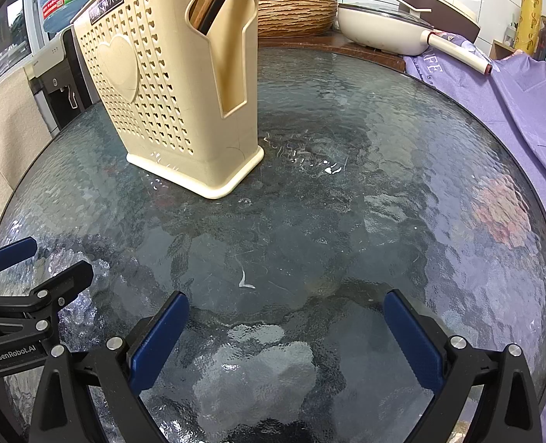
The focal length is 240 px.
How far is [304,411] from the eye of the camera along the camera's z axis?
3.26 inches

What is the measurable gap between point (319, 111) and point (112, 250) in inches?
9.23

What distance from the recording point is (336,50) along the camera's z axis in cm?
46.6

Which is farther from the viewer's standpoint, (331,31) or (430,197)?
(331,31)

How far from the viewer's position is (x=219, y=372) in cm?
9.6

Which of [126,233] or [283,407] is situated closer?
[283,407]

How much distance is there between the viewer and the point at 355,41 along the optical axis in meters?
0.49

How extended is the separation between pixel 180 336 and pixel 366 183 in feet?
0.52

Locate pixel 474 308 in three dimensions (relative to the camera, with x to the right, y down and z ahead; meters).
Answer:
(0.124, 0.054, 0.101)

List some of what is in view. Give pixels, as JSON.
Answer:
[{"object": "purple flowered cloth", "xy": [518, 102]}, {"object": "white pan", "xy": [385, 24]}, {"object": "woven basket", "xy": [296, 13]}, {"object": "brown handle", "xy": [203, 10]}]

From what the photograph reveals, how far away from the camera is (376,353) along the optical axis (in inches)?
3.80

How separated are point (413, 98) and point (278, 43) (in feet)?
1.34

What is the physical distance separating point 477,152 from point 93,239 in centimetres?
39.7

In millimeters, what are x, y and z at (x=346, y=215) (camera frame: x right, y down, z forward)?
(47, -4, 148)

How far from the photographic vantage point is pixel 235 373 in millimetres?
95

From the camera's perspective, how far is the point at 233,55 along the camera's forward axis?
0.11m

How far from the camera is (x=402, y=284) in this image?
11.7 cm

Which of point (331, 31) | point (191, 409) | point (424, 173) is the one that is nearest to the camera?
point (191, 409)
